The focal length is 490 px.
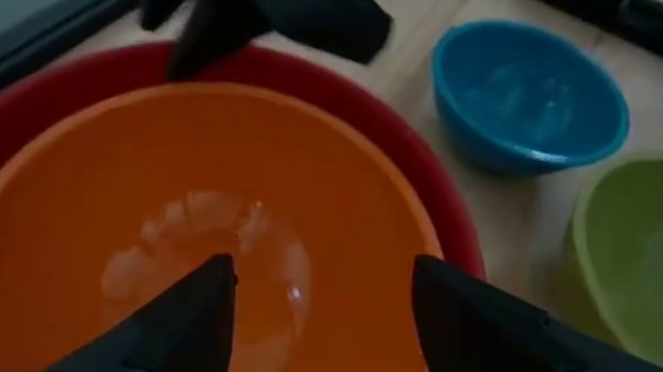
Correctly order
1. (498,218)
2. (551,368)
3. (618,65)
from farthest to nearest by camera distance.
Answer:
1. (618,65)
2. (498,218)
3. (551,368)

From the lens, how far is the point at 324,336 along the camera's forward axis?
0.262 m

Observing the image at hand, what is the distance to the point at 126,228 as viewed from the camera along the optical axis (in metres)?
0.269

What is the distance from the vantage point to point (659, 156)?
0.336 meters

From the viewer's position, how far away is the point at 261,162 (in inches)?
11.39

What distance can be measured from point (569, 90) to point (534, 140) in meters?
0.049

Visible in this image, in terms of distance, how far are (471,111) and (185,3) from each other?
10.40 inches

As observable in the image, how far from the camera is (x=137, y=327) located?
6.7 cm

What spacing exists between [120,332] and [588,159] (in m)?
0.350

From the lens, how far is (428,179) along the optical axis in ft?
0.847

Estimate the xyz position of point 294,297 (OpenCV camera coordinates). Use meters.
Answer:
(-0.022, 0.065, 0.281)

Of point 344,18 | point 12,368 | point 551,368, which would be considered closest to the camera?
point 551,368

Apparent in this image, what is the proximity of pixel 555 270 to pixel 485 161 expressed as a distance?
9.5cm

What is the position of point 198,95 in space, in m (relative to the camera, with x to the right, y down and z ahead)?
(-0.076, -0.051, 0.272)

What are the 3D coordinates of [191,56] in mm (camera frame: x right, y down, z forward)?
(-68, -63, 231)

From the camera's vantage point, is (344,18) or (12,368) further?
(12,368)

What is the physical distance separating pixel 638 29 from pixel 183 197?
535mm

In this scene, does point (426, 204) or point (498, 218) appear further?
point (498, 218)

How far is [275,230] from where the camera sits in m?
0.293

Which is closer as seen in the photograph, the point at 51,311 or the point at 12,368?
the point at 12,368

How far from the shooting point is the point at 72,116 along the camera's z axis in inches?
9.57

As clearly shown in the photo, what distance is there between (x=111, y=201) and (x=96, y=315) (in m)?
0.062

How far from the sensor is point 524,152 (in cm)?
34.0
